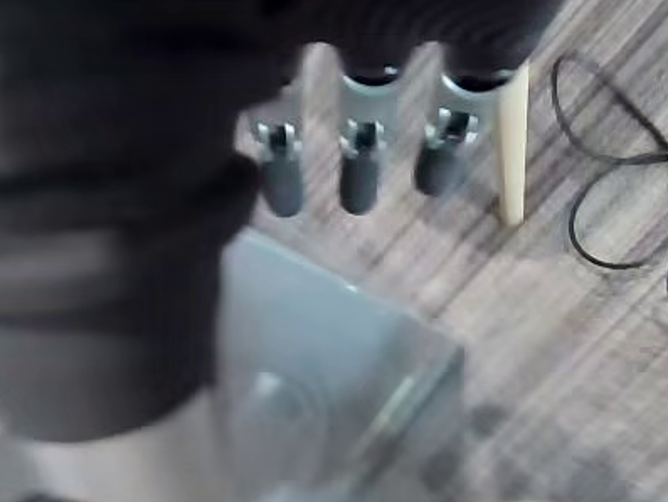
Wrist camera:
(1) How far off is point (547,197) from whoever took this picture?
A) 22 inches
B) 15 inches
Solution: A
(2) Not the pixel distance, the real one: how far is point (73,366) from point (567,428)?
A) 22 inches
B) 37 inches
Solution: A
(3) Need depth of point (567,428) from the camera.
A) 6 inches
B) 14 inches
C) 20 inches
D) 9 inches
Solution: C
